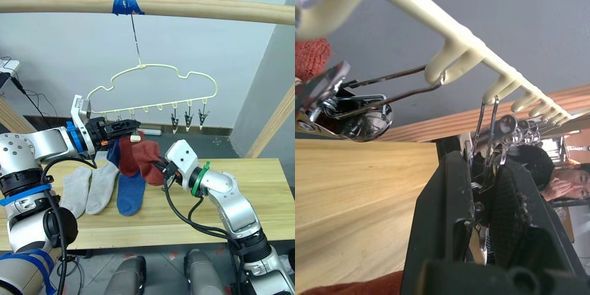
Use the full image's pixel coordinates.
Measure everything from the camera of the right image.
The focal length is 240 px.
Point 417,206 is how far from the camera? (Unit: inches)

2.7in.

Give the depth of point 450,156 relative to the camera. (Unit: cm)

8.3cm.

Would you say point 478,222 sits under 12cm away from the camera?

Yes.

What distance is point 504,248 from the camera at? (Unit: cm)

7.0cm.

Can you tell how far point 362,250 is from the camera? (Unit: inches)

13.9in.

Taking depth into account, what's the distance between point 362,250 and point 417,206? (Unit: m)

0.331m.

